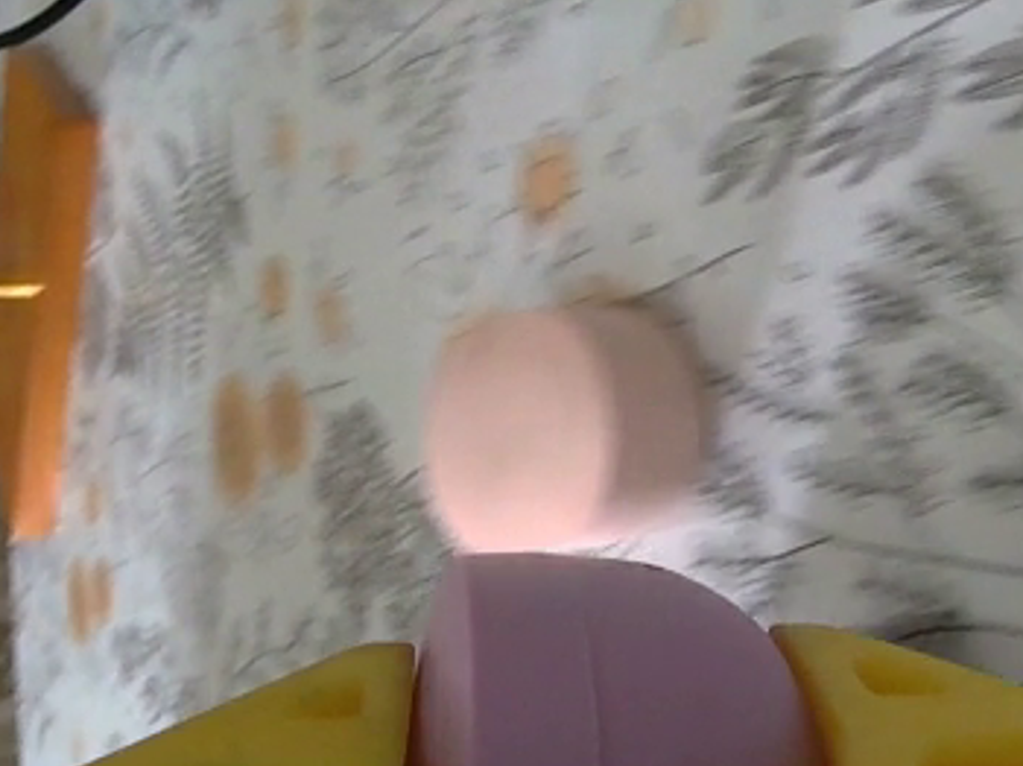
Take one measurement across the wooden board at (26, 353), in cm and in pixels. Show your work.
True size ~ 22.0 cm
Edge pixels: (9, 524), (55, 67)
Apparent size = sqrt((55 - 9)**2 + (524 - 67)**2) = 459 px
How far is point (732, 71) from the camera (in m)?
0.18
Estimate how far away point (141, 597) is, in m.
0.44
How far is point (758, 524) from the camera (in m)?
0.18
